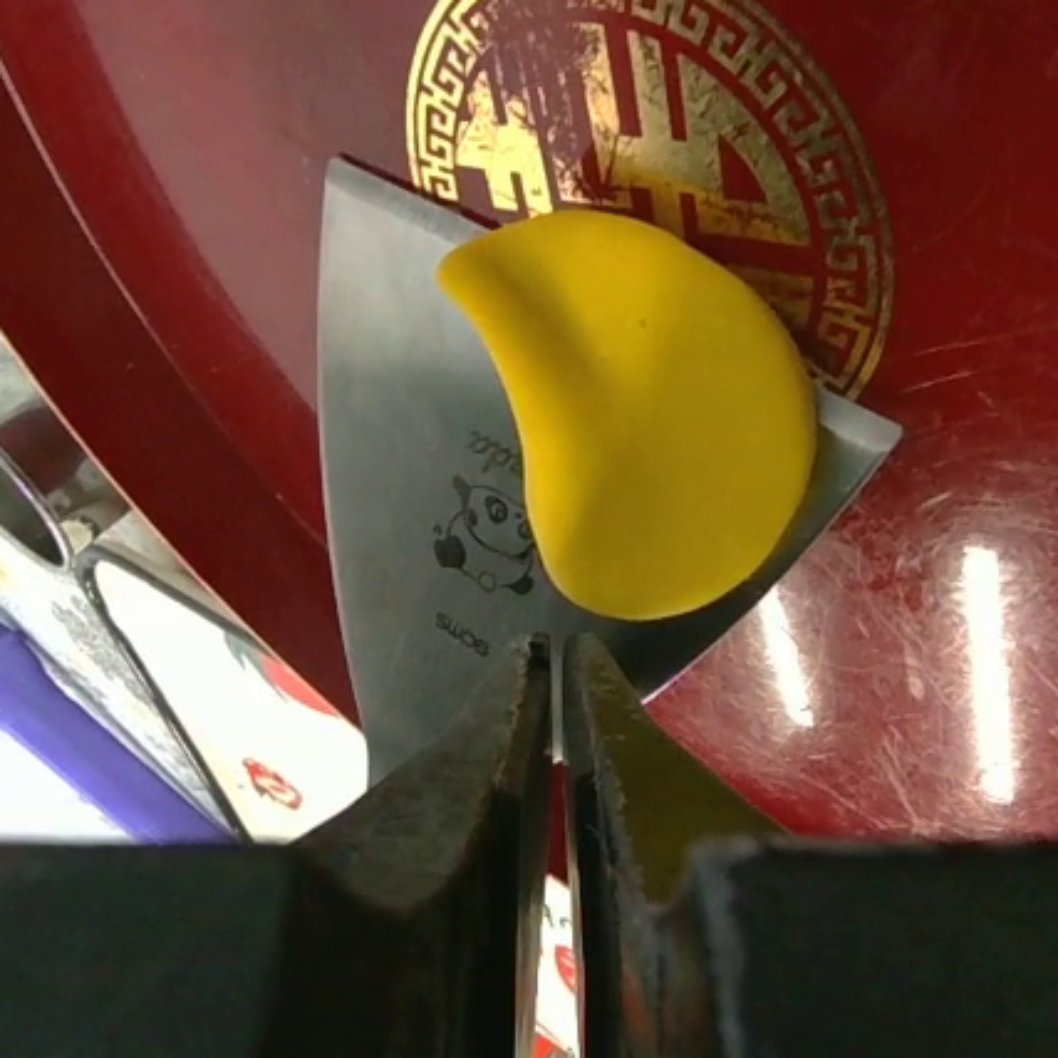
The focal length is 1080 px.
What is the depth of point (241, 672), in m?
0.360
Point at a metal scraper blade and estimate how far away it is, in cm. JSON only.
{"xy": [447, 595], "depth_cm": 16.0}
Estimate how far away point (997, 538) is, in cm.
13.1
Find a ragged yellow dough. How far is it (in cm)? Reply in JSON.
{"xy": [642, 353], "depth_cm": 11.9}
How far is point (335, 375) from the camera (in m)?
0.160
